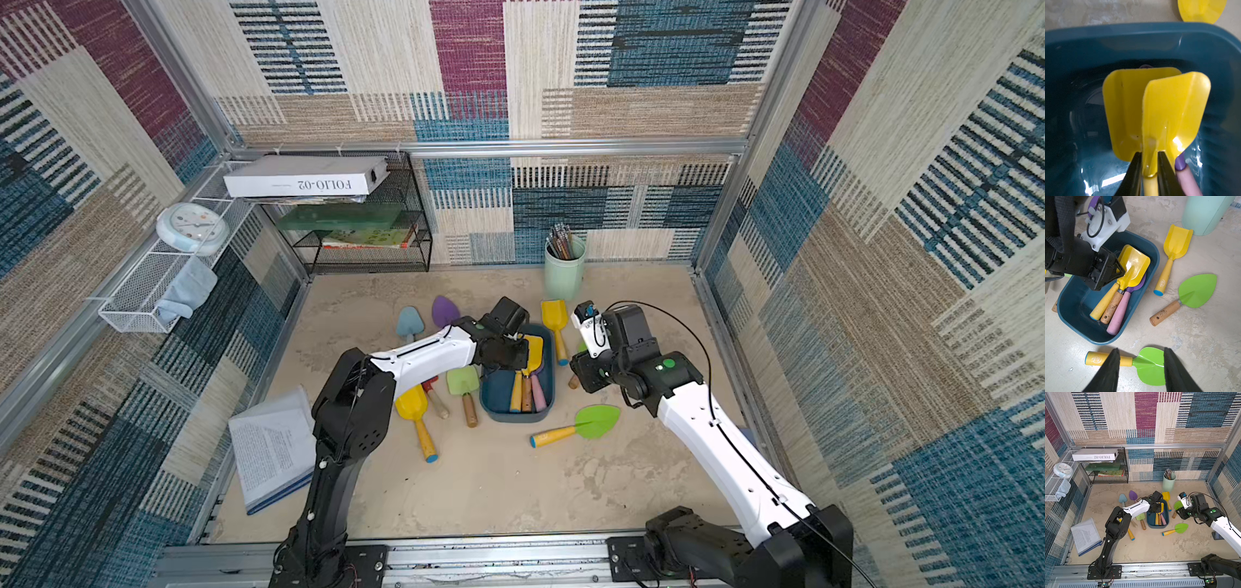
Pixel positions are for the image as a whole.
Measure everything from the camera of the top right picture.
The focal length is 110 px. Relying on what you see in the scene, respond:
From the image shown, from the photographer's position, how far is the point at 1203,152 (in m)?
0.130

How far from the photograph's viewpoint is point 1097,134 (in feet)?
0.375

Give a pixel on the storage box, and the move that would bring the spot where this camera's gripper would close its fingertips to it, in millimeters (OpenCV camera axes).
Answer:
(1049, 49), offset (-52, -70, -41)

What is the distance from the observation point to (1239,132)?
0.288 feet

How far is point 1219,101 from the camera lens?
100mm

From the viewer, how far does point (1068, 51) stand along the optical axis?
6.3 centimetres

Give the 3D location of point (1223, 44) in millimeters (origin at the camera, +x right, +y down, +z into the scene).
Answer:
(54, -34, 69)

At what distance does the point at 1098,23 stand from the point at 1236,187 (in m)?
0.199

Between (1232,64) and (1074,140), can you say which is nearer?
(1232,64)

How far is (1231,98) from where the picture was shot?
0.288 ft

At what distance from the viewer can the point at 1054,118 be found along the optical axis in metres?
0.092

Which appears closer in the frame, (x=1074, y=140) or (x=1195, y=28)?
(x=1195, y=28)

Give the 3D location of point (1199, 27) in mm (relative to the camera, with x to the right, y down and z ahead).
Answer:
(34, -40, 63)

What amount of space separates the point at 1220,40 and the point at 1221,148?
0.098 meters

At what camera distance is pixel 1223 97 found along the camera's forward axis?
95 mm

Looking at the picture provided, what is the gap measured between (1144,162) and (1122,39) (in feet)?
0.256

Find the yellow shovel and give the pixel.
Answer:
(1173, 108)

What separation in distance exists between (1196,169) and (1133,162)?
99mm

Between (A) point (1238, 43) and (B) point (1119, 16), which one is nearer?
(A) point (1238, 43)
